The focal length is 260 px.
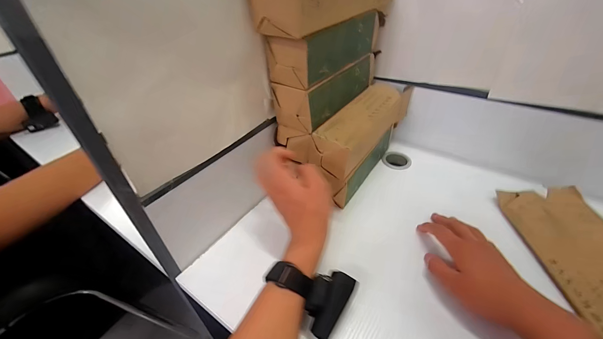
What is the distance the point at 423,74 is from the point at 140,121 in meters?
0.491

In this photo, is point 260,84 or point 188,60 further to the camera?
point 260,84

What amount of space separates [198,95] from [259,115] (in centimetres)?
11.3

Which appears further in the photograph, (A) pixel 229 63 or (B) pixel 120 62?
(A) pixel 229 63

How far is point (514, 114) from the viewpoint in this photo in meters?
0.494

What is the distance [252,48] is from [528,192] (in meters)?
0.496

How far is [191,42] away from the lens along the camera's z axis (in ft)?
0.896

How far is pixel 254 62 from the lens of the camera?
35.4 cm

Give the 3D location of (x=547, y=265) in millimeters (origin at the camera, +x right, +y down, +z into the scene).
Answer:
(328, 128, 349)

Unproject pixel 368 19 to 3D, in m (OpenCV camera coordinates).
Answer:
(0.110, -0.246, 0.427)

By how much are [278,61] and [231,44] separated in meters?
0.065

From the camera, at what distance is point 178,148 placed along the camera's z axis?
0.304 meters

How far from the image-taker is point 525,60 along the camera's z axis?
1.424 feet

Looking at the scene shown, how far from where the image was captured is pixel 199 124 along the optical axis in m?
0.313

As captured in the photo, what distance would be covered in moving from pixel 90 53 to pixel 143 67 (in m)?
0.045

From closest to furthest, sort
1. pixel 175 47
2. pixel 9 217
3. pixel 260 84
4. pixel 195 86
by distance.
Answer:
pixel 175 47 < pixel 195 86 < pixel 260 84 < pixel 9 217

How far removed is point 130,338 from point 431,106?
141.6cm

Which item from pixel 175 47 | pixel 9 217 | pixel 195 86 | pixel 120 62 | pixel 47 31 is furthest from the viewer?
pixel 9 217

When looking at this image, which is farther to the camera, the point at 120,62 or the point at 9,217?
the point at 9,217

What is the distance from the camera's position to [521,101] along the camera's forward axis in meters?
0.440

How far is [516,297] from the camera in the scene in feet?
0.839

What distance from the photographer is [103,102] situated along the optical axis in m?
0.224

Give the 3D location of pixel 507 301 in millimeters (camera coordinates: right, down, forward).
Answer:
(205, 131, 260)
